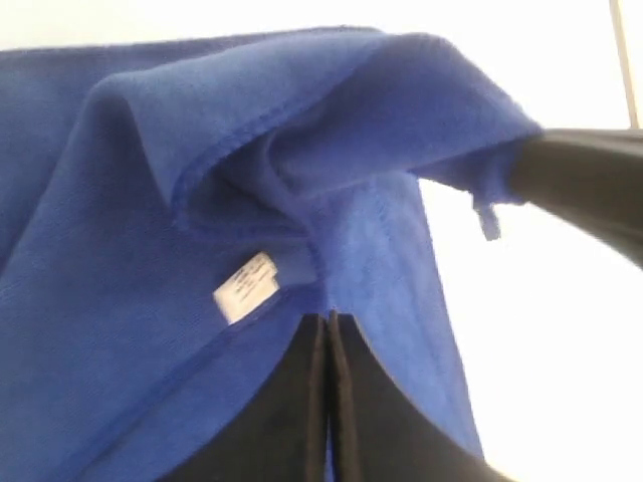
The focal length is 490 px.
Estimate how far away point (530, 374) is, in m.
0.37
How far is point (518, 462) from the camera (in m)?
0.34
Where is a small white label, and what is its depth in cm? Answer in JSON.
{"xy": [251, 285], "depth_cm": 21.5}
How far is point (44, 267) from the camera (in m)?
0.18
